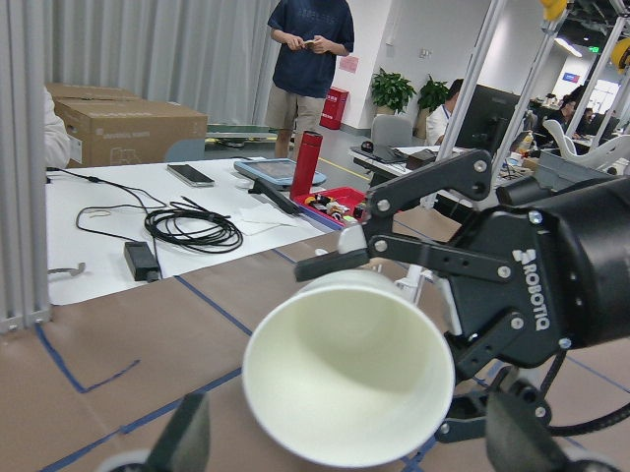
Between point (x=179, y=187) and point (x=137, y=314), the greater distance from the camera belongs to point (x=179, y=187).
Point (x=459, y=99) sits deeper in the scene than point (x=225, y=230), by 197 mm.
The distance of point (x=368, y=286) from point (x=137, y=314) is about 559 mm.
From where the picture was taken, point (x=173, y=361) is about 607 mm away.
The z-distance from the camera to point (x=368, y=286) is 200 mm.
The distance separating point (x=459, y=99) and point (x=179, y=187) is roughly 860 mm.
The depth of point (x=23, y=50) is 452 mm.
